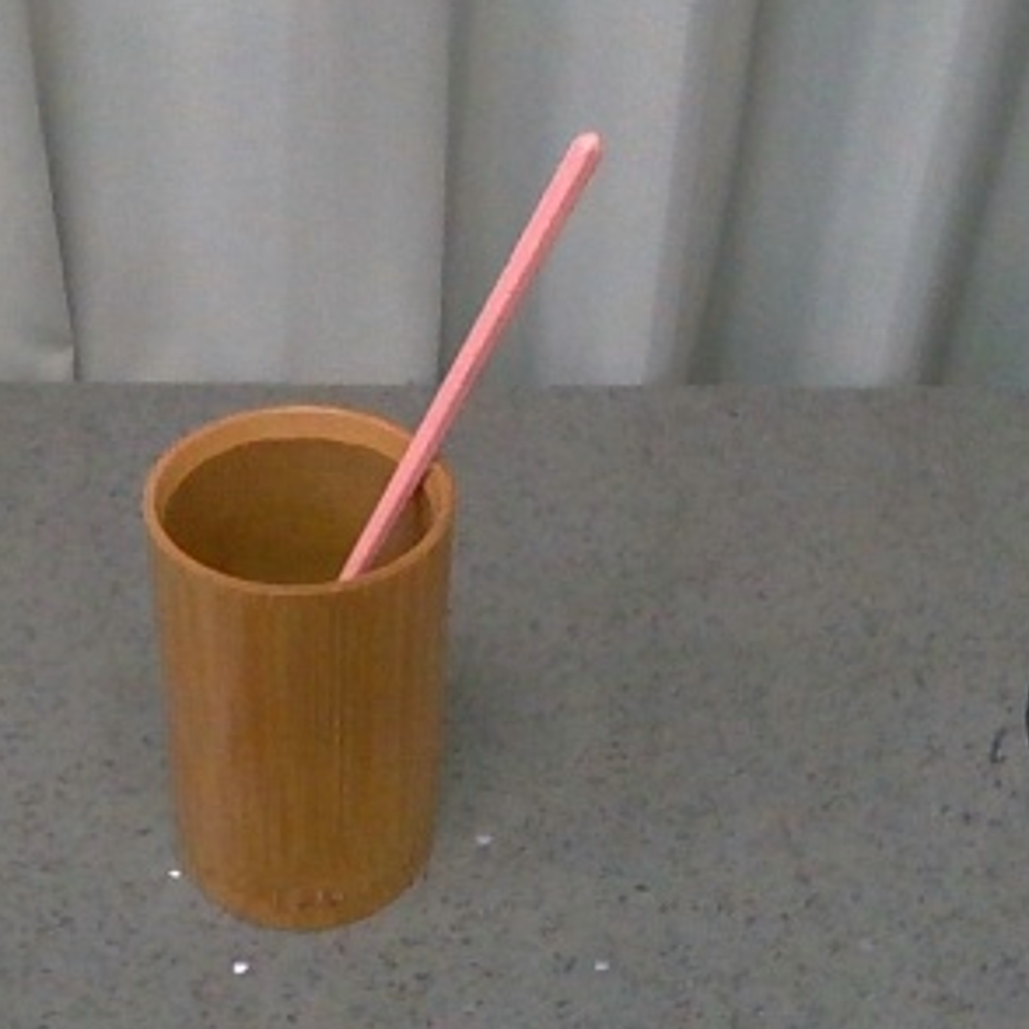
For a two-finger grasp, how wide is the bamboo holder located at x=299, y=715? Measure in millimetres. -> I'd estimate 75 millimetres.
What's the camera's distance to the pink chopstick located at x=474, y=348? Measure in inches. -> The camera is 14.6 inches from the pink chopstick located at x=474, y=348.
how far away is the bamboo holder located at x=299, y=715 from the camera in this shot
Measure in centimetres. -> The bamboo holder located at x=299, y=715 sits about 35.6 centimetres away.
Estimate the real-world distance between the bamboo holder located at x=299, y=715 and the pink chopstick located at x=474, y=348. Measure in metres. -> About 0.106 metres.
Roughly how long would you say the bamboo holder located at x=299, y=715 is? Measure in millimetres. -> around 150 millimetres
